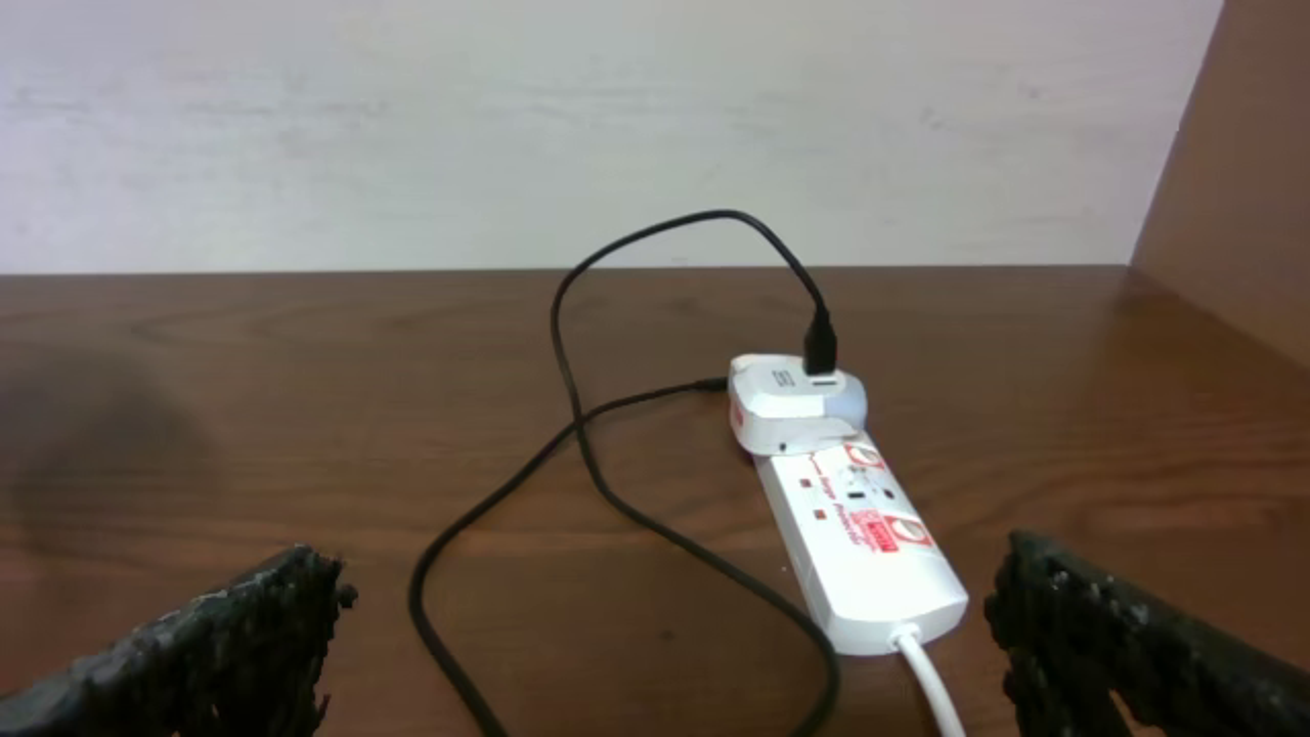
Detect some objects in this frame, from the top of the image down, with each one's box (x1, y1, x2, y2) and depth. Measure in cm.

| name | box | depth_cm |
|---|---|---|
| black usb cable | [407, 209, 839, 737] | 35.0 |
| white usb charger | [729, 354, 968, 735] | 28.4 |
| white power strip | [755, 434, 968, 655] | 28.6 |

